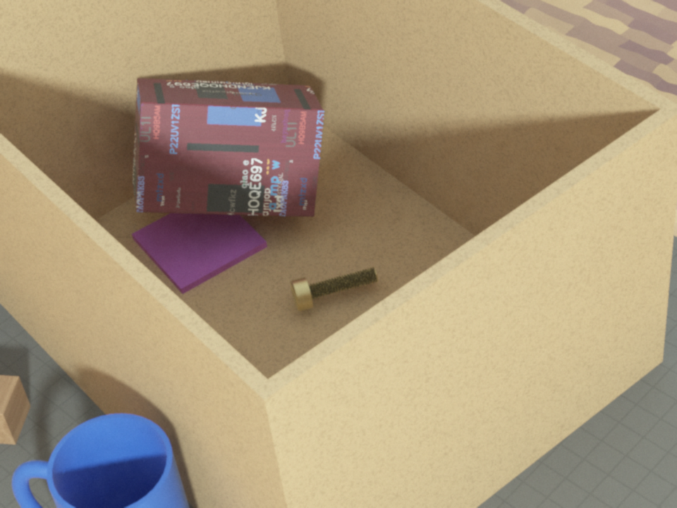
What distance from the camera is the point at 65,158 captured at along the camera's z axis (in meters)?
1.084

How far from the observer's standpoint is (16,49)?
3.295ft

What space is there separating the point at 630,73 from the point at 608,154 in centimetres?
143.2

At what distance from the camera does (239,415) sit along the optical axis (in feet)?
2.496

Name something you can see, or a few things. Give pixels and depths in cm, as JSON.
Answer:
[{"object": "bolt", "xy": [328, 286], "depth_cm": 104.3}, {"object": "tile", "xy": [197, 245], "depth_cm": 109.7}]

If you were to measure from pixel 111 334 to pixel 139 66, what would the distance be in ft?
0.901

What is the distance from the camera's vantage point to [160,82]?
3.535ft

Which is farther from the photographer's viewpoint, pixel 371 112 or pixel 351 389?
pixel 371 112

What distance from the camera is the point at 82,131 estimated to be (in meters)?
1.082

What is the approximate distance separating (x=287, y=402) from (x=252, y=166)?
0.359 meters

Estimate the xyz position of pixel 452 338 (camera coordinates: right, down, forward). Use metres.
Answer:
(0.061, 0.045, 0.799)

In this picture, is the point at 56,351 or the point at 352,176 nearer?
the point at 56,351

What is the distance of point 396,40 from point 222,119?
0.439 feet

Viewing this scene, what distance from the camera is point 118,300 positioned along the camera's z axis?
2.723ft

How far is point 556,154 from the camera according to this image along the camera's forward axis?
943 millimetres

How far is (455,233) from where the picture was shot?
1.087 meters

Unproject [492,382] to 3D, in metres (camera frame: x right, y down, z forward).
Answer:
(0.089, 0.074, 0.853)

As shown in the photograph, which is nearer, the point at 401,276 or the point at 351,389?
the point at 351,389
